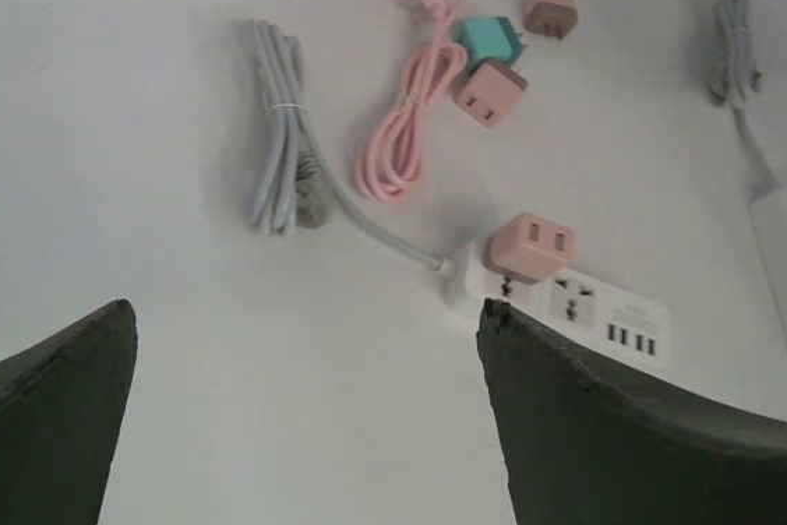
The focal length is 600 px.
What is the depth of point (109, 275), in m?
0.38
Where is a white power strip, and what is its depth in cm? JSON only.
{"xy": [616, 321], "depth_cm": 41.3}
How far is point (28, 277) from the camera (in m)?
0.36
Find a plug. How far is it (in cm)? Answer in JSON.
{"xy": [493, 91], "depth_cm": 48.1}
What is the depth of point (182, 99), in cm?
43.8
